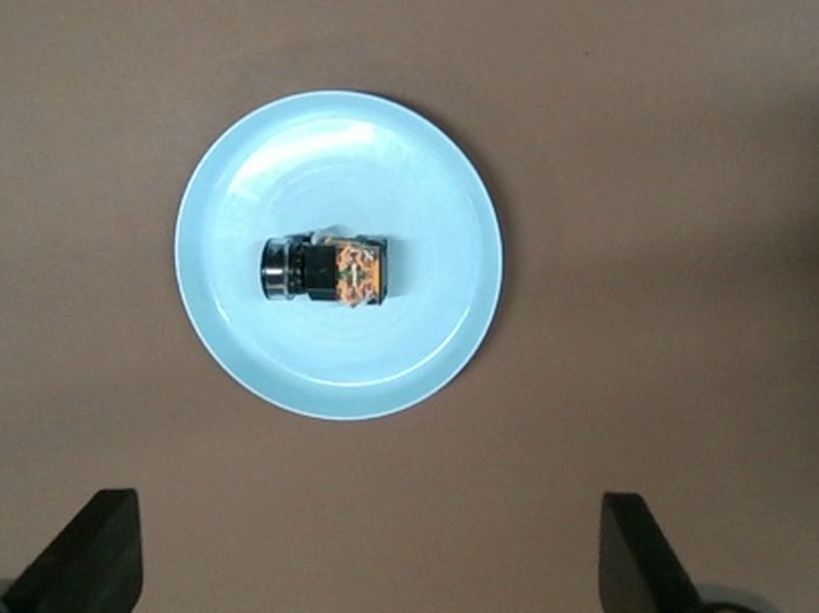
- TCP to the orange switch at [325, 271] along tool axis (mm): 259
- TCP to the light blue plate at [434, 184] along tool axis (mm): 274
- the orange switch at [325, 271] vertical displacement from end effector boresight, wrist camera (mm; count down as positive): -23
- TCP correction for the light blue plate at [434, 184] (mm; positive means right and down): (18, -69)
